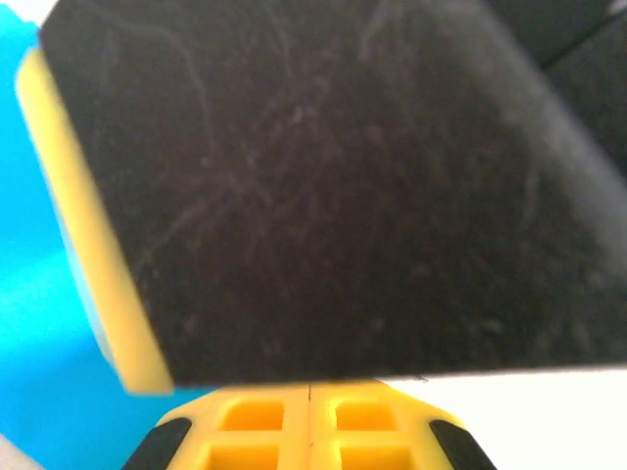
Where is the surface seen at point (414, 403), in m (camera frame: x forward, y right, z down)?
(0.069, 0.019, 0.030)

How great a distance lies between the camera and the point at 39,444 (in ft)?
0.33

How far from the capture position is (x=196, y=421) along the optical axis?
6.3 centimetres

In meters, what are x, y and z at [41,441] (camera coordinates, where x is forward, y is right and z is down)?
(0.101, -0.070, 0.054)

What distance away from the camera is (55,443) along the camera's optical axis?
0.10 metres

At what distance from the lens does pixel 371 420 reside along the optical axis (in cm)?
7.3

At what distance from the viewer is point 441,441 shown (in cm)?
5.8

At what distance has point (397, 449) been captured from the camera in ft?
0.19

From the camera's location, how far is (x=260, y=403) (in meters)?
0.07

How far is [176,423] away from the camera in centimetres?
6.3

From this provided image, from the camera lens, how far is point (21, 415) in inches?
3.96

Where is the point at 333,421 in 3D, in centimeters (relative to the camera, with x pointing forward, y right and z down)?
(6.4, 0.4, 3.1)
